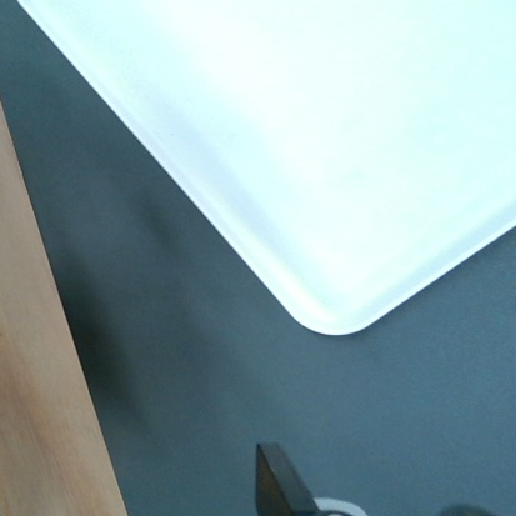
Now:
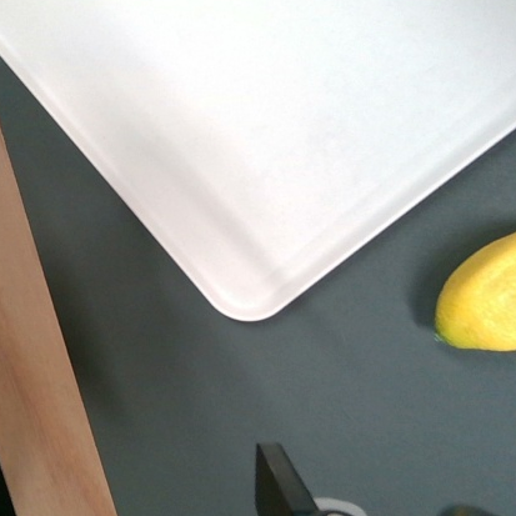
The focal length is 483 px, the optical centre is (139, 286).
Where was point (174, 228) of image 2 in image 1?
[250, 233]
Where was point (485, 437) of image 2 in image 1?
out of view
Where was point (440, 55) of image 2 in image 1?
out of view
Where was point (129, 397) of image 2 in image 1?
[196, 412]
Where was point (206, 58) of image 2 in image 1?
[291, 46]
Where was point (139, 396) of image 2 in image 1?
[207, 411]
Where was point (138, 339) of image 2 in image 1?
[207, 351]
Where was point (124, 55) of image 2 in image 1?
[196, 46]
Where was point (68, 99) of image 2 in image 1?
[132, 95]
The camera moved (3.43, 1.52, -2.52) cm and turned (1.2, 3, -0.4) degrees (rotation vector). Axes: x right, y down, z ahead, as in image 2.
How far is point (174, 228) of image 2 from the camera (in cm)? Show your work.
Match in image 1: (250, 233)
Lens distortion: small
With the camera's turn undone = (250, 233) rotated by (-1.2, -3, 0.4) degrees = (224, 244)
Parallax in x = 224 - 174 = 50 px
Pixels from centre = 224 - 139 = 85 px
Depth = (focal length * move right - pixels from centre * move ahead) / parallax = (483 * 3.43 - 85 * (-2.52)) / 50 = (1656.69 - (-214.2)) / 50 = 1870.89 / 50 = 37.4 cm
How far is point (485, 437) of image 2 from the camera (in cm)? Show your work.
Match in image 1: out of view, so can't triangulate
Estimated depth ~ 31.8 cm
